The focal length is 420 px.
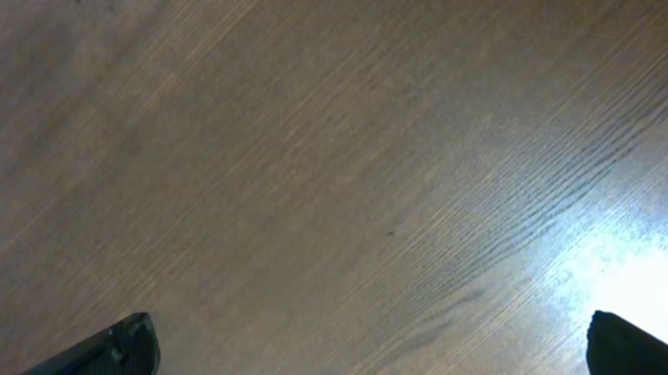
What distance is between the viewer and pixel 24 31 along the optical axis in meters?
0.319

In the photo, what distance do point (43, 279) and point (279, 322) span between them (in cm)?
18.1

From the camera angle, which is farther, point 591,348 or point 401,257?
point 401,257

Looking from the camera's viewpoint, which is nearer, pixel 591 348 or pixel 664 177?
pixel 591 348

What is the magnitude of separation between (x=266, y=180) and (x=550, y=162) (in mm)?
215

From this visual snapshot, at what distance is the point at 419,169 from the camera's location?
315 millimetres

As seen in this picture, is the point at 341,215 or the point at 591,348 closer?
the point at 591,348

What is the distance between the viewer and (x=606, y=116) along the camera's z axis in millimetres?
306

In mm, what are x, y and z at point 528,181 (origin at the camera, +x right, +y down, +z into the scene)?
(148, -4, 312)

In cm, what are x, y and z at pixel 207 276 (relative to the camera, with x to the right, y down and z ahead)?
(-9.5, 6.7, 32.7)

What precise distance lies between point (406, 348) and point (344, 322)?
2.08 inches

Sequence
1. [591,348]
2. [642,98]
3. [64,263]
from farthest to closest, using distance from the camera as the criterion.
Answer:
[64,263], [642,98], [591,348]

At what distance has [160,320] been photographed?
33.2 centimetres

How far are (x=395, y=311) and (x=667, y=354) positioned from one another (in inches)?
10.38

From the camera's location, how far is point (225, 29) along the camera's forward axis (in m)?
0.313

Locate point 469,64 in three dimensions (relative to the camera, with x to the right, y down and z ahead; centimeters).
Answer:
(10.1, -9.2, 30.7)

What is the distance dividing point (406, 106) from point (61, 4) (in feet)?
0.859

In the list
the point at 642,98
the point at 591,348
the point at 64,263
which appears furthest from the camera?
the point at 64,263

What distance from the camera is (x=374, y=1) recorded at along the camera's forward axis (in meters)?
0.307

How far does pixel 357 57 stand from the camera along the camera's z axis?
31.0 centimetres

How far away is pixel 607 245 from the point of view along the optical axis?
314 millimetres

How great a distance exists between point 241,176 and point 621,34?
0.306 meters

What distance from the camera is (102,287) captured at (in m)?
0.331
